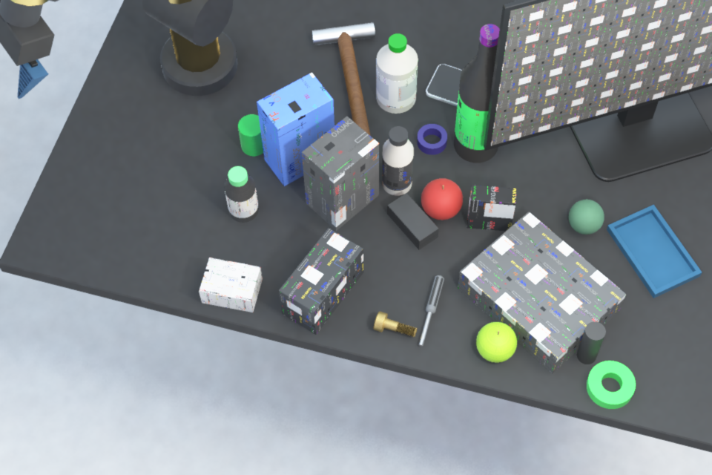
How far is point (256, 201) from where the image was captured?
2.05 m

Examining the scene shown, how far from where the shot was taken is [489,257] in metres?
1.97

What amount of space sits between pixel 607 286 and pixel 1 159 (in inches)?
64.86

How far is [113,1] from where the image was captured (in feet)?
10.62

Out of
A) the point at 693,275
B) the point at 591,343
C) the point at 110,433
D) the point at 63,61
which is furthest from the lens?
the point at 63,61

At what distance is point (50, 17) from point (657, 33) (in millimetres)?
1813

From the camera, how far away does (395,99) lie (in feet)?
7.02

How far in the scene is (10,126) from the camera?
3049 millimetres

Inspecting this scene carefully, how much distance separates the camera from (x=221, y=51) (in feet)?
7.23

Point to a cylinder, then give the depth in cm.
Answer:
(251, 135), 208.5 cm

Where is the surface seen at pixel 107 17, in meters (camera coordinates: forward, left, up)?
(3.211, 0.632, 0.560)

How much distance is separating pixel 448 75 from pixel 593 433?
0.89m

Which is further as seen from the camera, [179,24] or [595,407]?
[179,24]

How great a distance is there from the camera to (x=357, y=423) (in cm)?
266.4

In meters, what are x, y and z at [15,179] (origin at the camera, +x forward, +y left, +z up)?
(2.974, 0.802, 0.136)

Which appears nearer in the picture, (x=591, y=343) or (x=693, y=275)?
(x=591, y=343)

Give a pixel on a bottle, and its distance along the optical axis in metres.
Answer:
(241, 195), 2.005 metres

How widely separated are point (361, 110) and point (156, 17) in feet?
1.24

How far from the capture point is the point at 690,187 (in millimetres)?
2097
